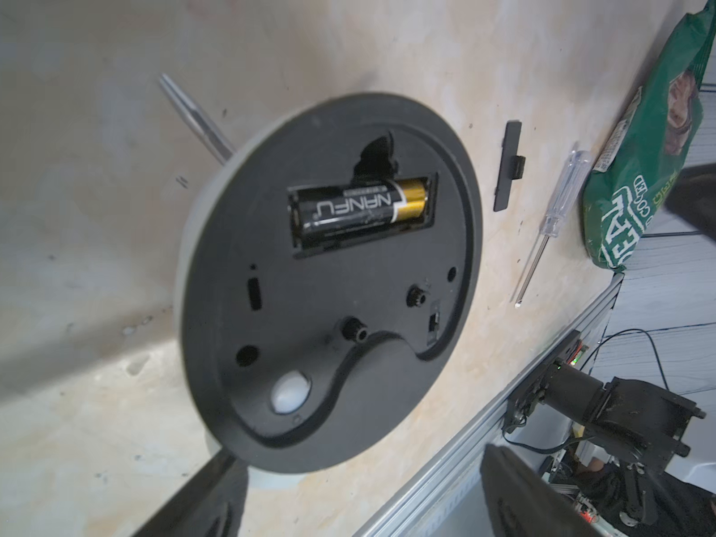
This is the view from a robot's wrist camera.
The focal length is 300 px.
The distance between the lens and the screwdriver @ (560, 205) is 27.8 cm.
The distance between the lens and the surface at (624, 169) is 30.3 cm.
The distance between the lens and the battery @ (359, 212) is 8.3 cm.
